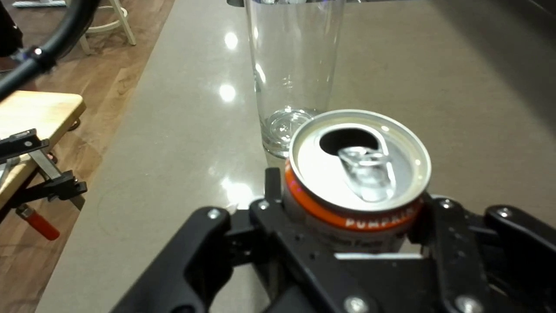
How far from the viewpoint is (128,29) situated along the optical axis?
2.279 meters

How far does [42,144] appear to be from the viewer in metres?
0.460

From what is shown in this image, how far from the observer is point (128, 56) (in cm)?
222.0

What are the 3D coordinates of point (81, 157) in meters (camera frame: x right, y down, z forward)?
(-0.972, 0.000, 1.565)

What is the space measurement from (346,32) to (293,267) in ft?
1.507

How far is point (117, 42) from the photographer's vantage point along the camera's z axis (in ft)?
7.772

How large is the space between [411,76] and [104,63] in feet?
7.552

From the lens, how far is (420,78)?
392 millimetres

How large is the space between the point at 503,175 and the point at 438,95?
0.399 ft

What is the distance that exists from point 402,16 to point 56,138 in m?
0.591

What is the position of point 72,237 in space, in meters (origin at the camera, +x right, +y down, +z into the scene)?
(-0.163, 0.063, 0.250)

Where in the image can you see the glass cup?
(296,57)

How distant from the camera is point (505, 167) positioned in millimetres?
291

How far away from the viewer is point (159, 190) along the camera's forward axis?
0.281m

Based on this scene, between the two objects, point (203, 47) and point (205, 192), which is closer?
point (205, 192)

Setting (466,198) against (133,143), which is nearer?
(466,198)

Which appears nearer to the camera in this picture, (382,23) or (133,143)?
(133,143)

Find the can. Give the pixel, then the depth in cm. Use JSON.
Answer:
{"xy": [369, 224], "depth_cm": 11.7}

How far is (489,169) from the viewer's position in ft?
0.952
